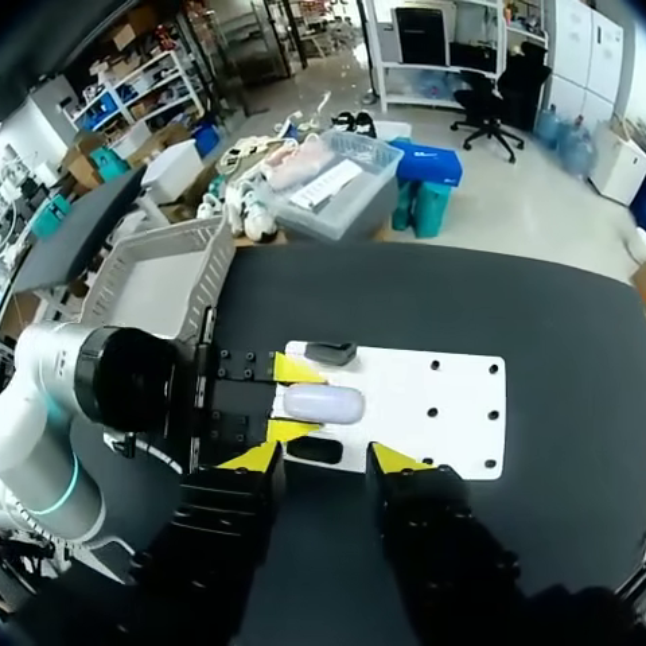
1. Judging from the image, how far is the box at pixel (164, 276) from the stand at pixel (331, 353), in millimetres? A rough figure will do.
~425mm.
2. Is the case's width bigger than 50mm?
Nope.
3. How far from the case at pixel (322, 405) is the board at pixel (454, 405), in millimetres? A rough figure will do.
~228mm.
4. Please report the distance between the lens and the stand. Give it in millimetres. A rough figure will do.
~347mm.
5. Tell me how long the case is, end to end. Give it in millimetres. A rough figure will do.
~48mm.
